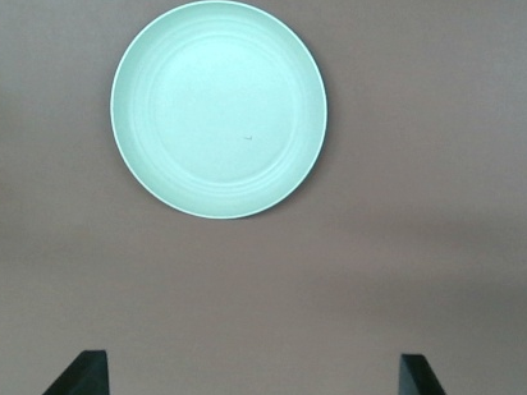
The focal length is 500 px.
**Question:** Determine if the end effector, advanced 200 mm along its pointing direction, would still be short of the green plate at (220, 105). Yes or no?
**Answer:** Yes.

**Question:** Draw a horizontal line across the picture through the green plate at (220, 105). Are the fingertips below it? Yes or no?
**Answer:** Yes.

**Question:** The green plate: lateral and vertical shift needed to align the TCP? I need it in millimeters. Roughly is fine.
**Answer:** Left by 62 mm, then up by 102 mm.

